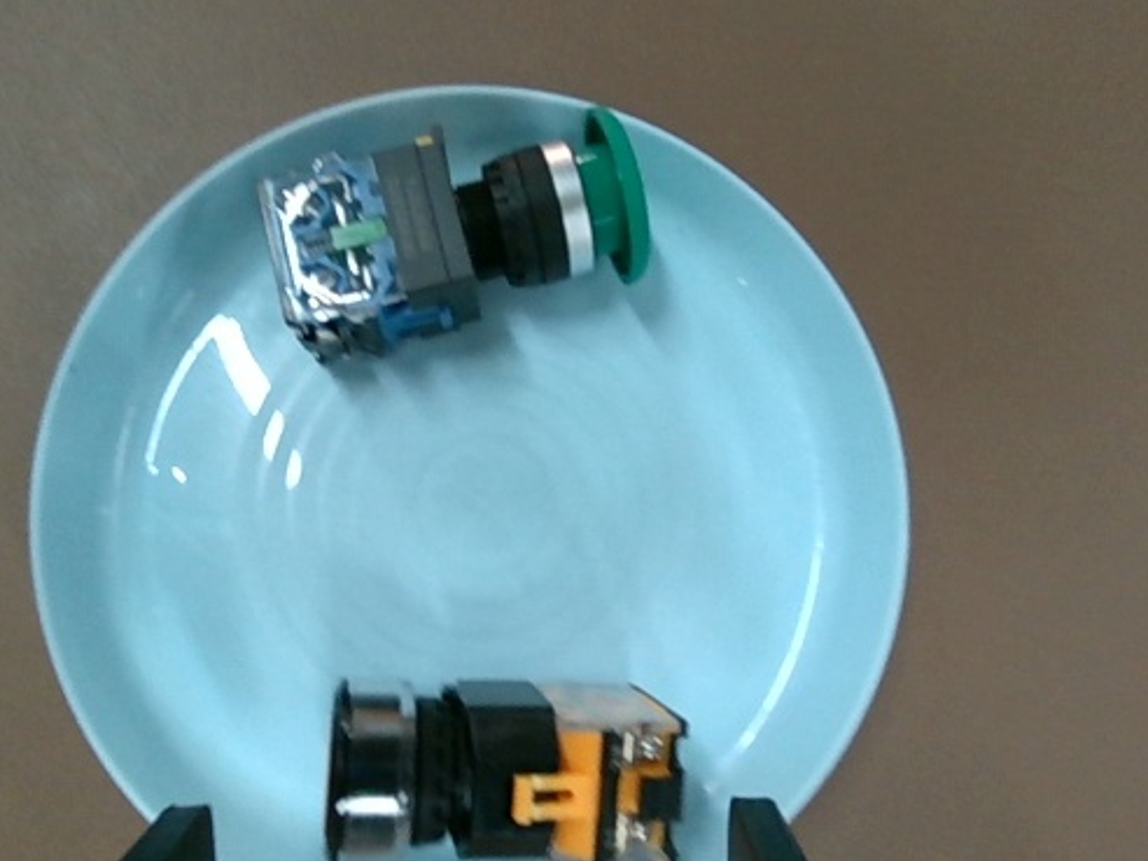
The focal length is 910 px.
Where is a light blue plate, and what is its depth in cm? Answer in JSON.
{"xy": [635, 484], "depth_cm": 21.0}
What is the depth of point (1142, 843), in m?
0.207
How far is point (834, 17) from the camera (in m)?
0.232
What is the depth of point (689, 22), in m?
0.229
